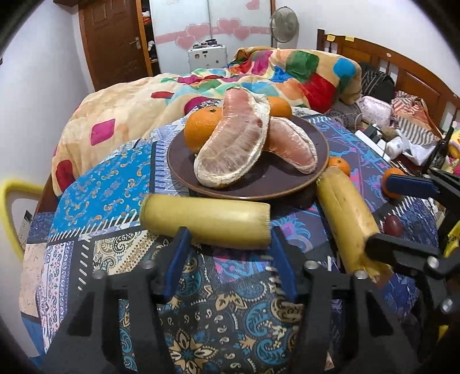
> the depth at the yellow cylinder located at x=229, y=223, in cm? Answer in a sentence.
The distance from the camera to the yellow cylinder located at x=229, y=223 is 11.7 centimetres.
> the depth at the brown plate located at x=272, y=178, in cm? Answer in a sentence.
The distance from the camera to the brown plate located at x=272, y=178 is 17.1 centimetres.
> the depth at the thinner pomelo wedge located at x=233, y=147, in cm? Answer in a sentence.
The distance from the camera to the thinner pomelo wedge located at x=233, y=147 is 15.7 centimetres.
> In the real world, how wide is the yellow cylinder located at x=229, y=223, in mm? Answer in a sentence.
From the image, the width of the yellow cylinder located at x=229, y=223 is estimated at 34 millimetres.
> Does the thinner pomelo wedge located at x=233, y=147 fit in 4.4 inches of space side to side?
Yep.
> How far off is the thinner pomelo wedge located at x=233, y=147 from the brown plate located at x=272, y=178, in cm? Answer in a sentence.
A string stretched from the brown plate located at x=272, y=178 to the thinner pomelo wedge located at x=233, y=147 would measure 4.9 centimetres.
